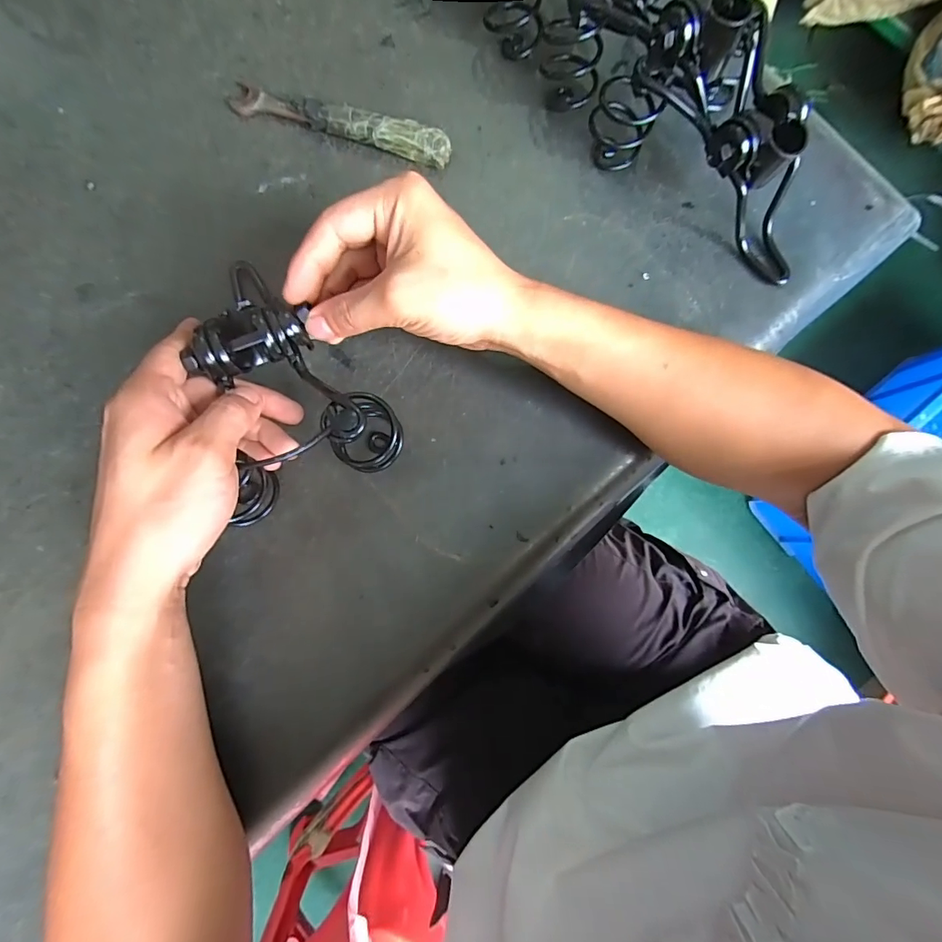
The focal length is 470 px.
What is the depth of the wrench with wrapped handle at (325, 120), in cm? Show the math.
Edge pixels: (237, 92), (452, 153)
True size ≈ 16.7 cm
Size in pixels = √((452 - 237)² + (153 - 92)²) = 223 px
Distance = focal length · true size / size in pixels = 470 · 16.7 / 223 = 35.2 cm
